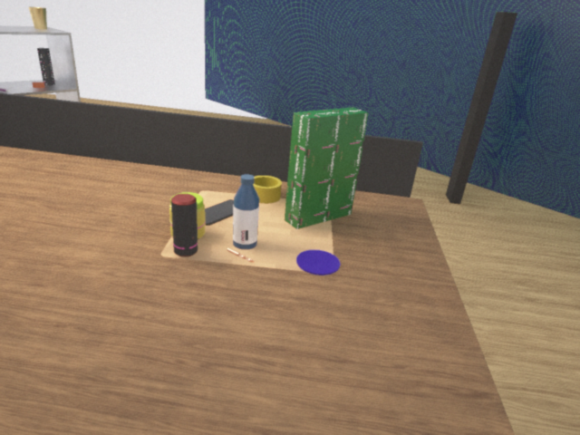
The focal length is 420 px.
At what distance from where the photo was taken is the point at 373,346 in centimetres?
72.1

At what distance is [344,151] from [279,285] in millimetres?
401

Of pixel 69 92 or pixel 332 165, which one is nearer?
pixel 332 165

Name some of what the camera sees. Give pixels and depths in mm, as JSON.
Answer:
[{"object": "coaster", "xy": [318, 262], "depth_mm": 936}, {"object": "phone", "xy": [218, 212], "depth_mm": 1103}, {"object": "can", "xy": [184, 225], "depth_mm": 876}]

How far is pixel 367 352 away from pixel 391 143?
3.100 ft

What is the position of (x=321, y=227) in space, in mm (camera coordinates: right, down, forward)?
(83, 25, 1096)

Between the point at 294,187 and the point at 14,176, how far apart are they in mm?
838

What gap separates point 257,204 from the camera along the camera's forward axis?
3.050ft

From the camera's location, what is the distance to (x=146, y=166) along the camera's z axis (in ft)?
4.509

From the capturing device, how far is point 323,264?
3.054 feet

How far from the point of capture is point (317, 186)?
1049 millimetres

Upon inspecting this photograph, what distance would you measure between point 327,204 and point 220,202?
12.04 inches

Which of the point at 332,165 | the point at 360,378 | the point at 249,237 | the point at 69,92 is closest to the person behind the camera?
the point at 360,378

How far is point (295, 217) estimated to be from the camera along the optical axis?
106.3 centimetres

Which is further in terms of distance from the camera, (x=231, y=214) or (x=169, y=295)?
(x=231, y=214)

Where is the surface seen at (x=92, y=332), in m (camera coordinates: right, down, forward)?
(-0.330, 0.192, 0.696)

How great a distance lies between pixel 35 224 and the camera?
0.989 meters

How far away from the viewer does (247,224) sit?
0.934m
